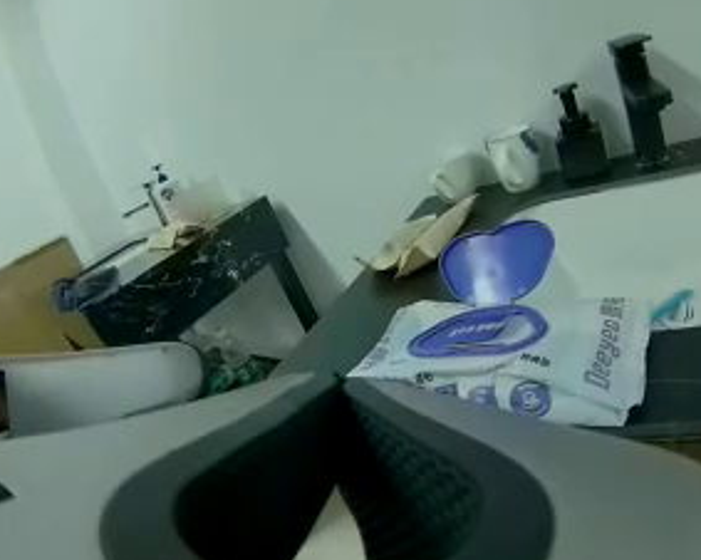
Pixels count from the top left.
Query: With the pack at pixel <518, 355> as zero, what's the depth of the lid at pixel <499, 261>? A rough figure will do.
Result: 99 mm
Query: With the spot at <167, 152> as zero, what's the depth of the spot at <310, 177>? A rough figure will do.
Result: -231 mm
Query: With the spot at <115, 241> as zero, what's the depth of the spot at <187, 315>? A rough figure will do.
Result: -747 mm
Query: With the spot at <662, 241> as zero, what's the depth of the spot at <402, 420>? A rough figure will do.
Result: -327 mm
